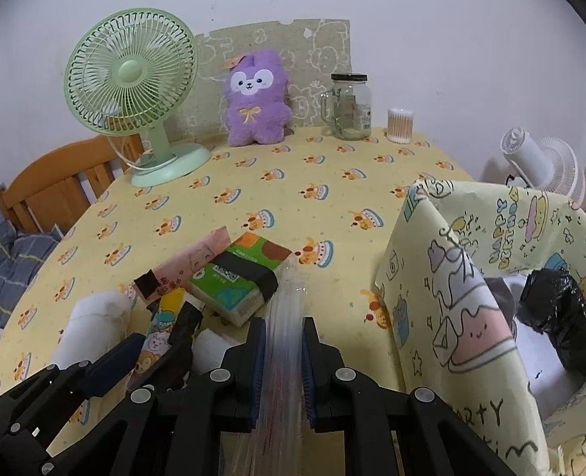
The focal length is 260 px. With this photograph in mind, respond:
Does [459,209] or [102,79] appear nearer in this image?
[459,209]

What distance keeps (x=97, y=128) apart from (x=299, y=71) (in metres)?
0.433

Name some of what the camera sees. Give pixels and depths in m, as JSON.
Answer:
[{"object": "green tissue pack", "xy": [237, 283], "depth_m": 0.180}, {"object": "patterned paper box", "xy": [450, 292], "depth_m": 0.085}]

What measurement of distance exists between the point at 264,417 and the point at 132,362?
91mm

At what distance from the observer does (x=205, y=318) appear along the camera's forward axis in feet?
0.609

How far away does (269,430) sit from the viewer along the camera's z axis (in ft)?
0.274

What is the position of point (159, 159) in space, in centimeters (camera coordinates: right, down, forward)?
(-25.7, -15.9, 43.7)

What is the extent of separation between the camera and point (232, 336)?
0.172m

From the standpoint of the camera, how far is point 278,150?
0.460 metres

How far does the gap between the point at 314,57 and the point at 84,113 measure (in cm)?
47.3

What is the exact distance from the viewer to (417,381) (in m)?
0.107

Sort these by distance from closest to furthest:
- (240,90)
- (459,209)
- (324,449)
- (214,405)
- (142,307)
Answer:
(214,405)
(324,449)
(459,209)
(142,307)
(240,90)

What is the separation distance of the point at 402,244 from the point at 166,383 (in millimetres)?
146

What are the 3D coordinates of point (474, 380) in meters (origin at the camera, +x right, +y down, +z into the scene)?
(0.063, 0.046, 0.061)

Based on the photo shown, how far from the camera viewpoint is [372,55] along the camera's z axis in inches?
18.32

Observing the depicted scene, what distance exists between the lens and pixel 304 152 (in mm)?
442

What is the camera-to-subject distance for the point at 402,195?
12.16 inches

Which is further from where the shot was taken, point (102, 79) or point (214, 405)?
point (102, 79)
